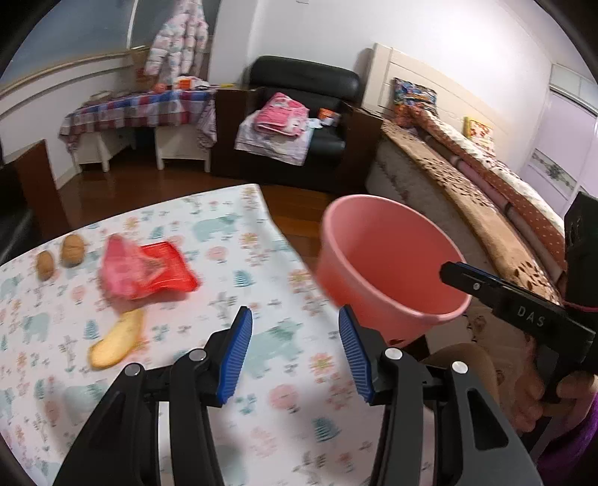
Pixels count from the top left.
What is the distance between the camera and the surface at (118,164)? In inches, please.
50.1 in.

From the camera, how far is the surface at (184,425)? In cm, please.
4.4 cm.

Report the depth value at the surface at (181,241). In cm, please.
25.0 cm.

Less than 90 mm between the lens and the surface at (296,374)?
No.

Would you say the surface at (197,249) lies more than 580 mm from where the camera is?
No.

